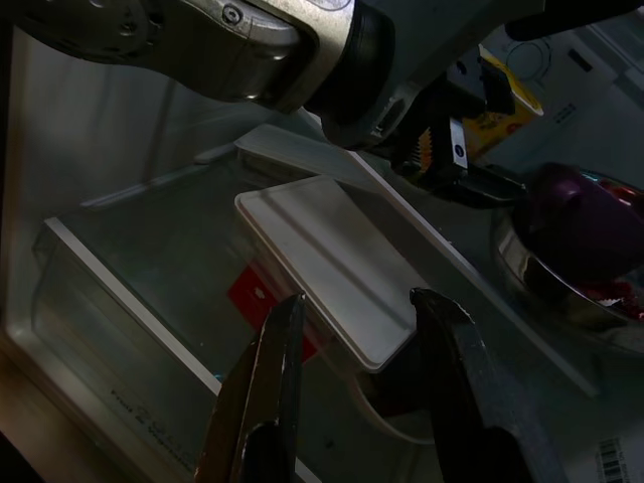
Prompt: Check whether the distance from the camera to the spot at (251, 88) exceeds 0.092 metres. (Y/N)
Response: Y

Prompt: What's the camera-distance offset of the spot at (272, 248) beyond the spot at (306, 68)?
Response: 0.180 metres

Prompt: Taking 0.2 metres as the threshold, is the spot at (94, 224) beyond it from the camera? (Y/N)
Response: Y

Prompt: Estimate the camera's range to the spot at (378, 266).
Response: 0.389 metres

Prompt: quick check: the spot at (424, 307) or the spot at (45, 347) closer to cam?
Response: the spot at (424, 307)

Prompt: What's the distance between the spot at (378, 266) and the spot at (306, 68)?
Response: 0.252 metres

